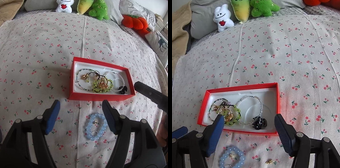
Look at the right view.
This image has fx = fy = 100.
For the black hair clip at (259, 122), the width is 25 mm.
